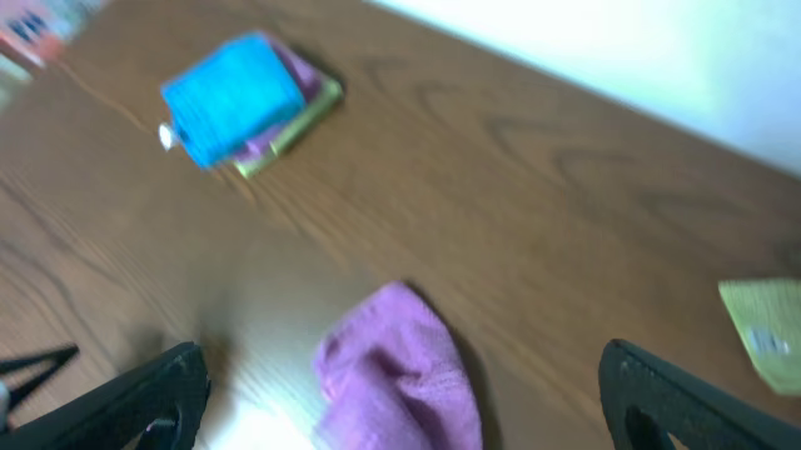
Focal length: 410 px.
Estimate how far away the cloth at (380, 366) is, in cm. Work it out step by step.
Real size ≈ 16.3 cm
Endpoints: (314, 366), (462, 366)
Size in the image = 462 - 314 = 148 px
Distance = focal length × real size / size in the image = 410 × 16.3 / 148 = 45.2 cm
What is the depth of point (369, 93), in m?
0.565
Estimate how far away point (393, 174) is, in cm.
51.7
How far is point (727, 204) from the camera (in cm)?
44.2
